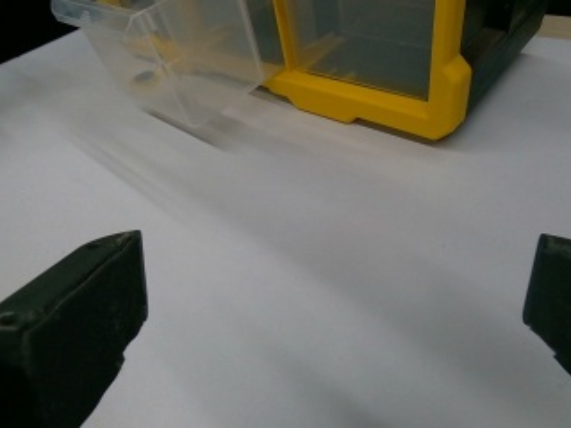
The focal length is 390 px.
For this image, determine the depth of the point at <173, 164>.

Maybe 28.7cm.

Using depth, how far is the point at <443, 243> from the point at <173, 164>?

Looks like 19.4cm.

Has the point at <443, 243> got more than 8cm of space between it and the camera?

Yes.

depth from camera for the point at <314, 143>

Somewhere near 27.1cm.

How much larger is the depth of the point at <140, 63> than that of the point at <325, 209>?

Roughly 4.0cm.

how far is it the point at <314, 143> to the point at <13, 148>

Somewhere around 28.2cm.

